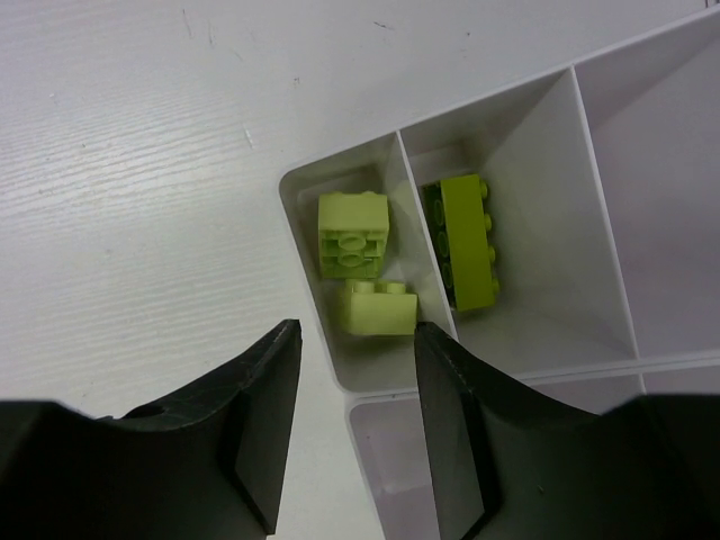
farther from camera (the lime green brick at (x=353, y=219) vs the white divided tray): the lime green brick
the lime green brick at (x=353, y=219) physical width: 0.03 meters
